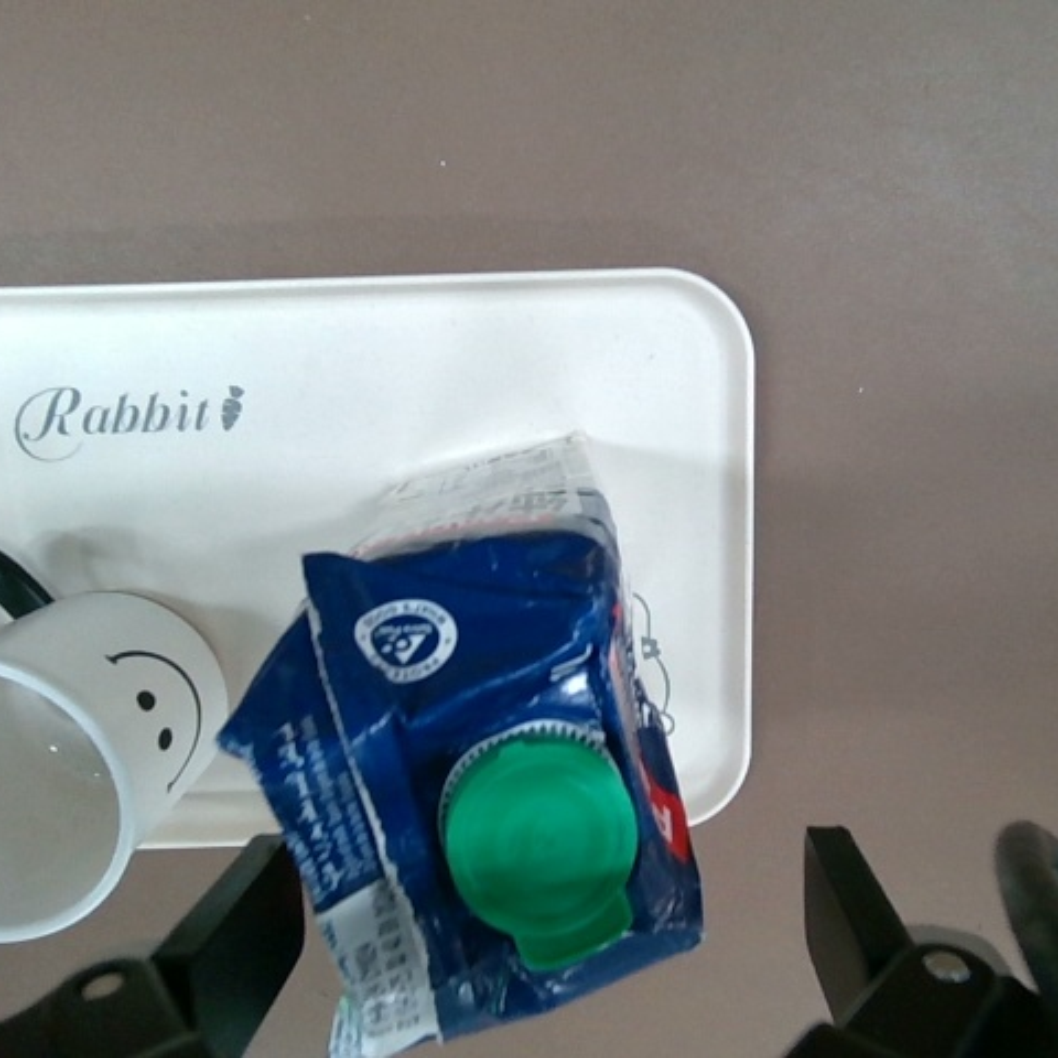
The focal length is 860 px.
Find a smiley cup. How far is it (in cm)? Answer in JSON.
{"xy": [29, 770], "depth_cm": 32.1}
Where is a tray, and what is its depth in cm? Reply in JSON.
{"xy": [340, 375], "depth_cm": 31.3}
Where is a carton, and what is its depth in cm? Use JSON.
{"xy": [494, 750], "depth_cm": 12.9}
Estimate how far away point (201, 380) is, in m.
0.312
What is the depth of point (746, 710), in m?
0.344
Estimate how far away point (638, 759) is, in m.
0.144
